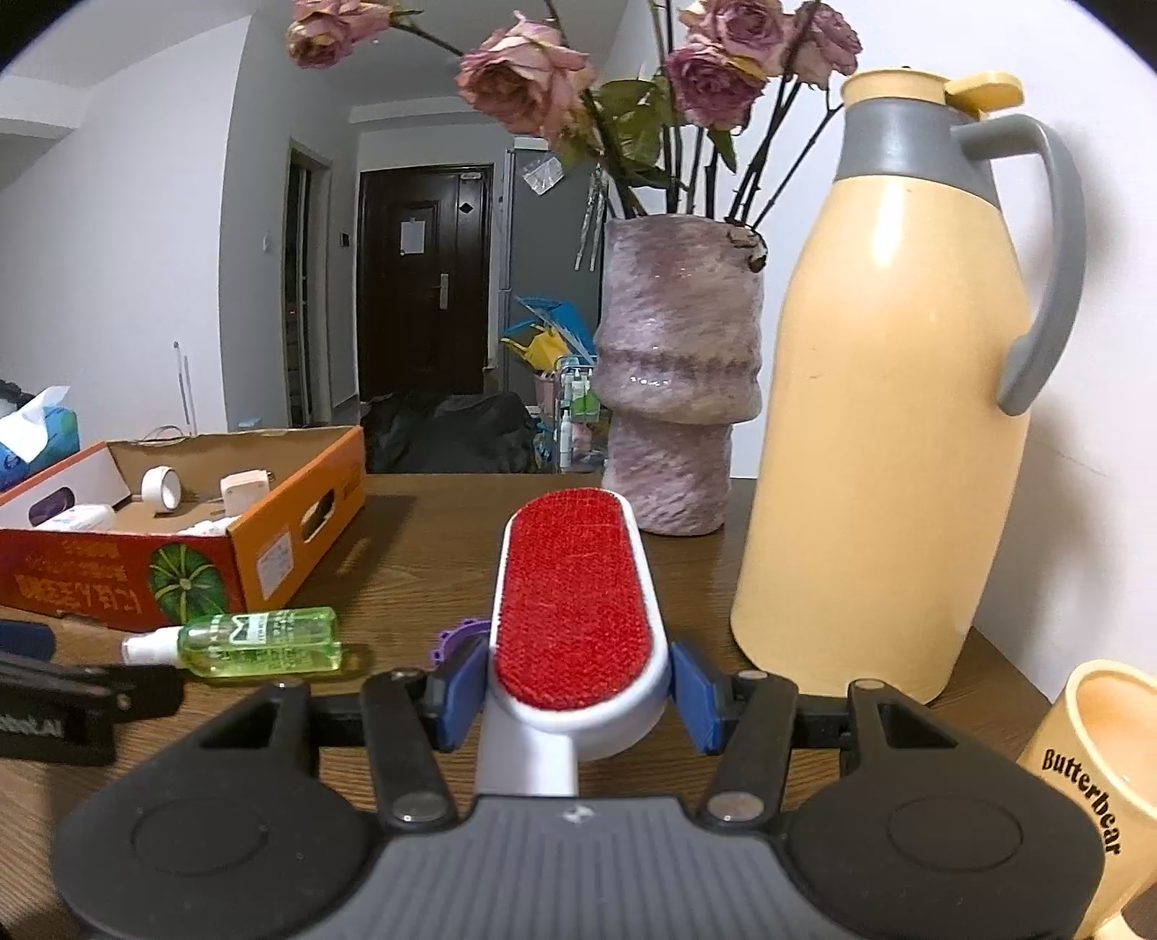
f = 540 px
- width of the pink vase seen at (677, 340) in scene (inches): 4.8
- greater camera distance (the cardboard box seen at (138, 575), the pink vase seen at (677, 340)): pink vase
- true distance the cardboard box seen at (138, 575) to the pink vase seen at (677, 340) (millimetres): 372
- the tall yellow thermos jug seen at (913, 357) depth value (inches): 6.8
